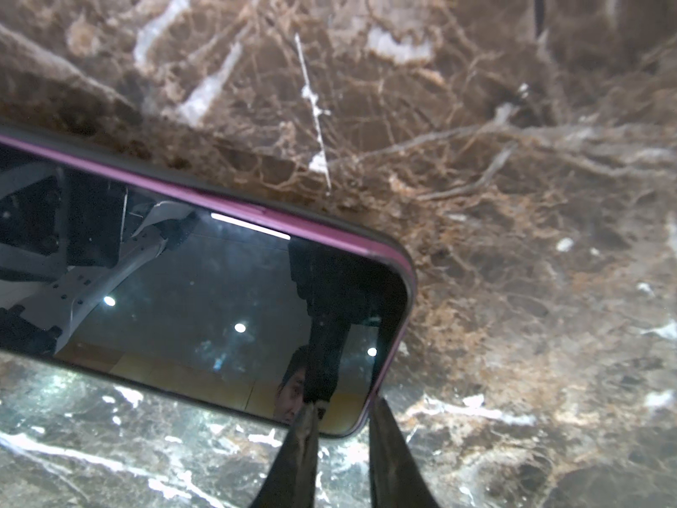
Using the camera on the wrist, should the hand be nudged up or down to point right at the purple-edged phone?
=> up
Relative to where the hand is now, is the purple-edged phone left or right?
=> left
The purple-edged phone: how far in front of the fingers, along the direction the hand points, in centimetres?
=> 0.6
